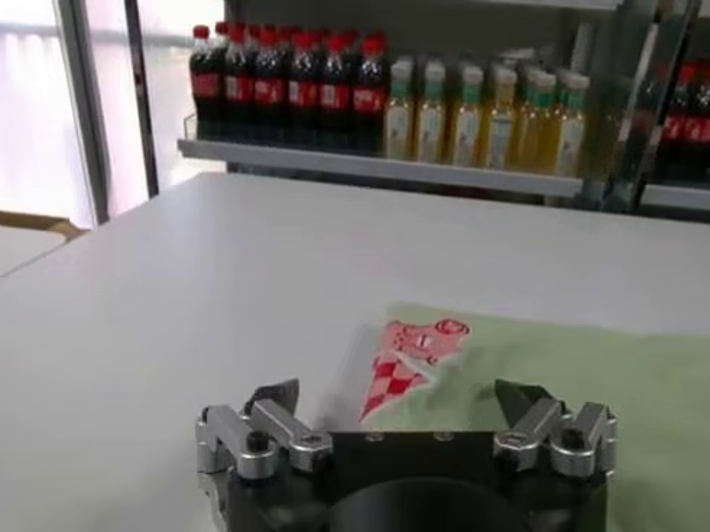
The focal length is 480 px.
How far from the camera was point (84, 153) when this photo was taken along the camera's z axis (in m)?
1.865

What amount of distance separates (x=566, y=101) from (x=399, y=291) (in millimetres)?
803

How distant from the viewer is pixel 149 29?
1.660 meters

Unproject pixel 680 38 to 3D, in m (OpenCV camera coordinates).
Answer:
(0.545, -0.381, 0.780)

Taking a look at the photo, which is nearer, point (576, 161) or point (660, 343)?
point (660, 343)

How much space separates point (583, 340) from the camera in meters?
0.302

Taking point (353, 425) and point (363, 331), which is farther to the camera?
point (363, 331)

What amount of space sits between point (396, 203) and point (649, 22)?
626mm

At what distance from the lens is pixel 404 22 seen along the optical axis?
1219mm

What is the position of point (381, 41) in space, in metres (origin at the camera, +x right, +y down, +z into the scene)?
(0.059, -0.502, 1.070)

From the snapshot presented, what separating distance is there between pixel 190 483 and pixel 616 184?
93.6 centimetres

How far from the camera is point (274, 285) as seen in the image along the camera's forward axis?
359 mm

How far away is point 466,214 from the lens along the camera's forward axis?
521 mm

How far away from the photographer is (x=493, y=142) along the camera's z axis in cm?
99.5

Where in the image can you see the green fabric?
(660, 421)

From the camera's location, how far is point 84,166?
74.82 inches

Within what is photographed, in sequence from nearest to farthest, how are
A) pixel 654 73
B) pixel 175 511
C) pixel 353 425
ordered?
1. pixel 175 511
2. pixel 353 425
3. pixel 654 73

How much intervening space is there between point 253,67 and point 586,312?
89.1 cm
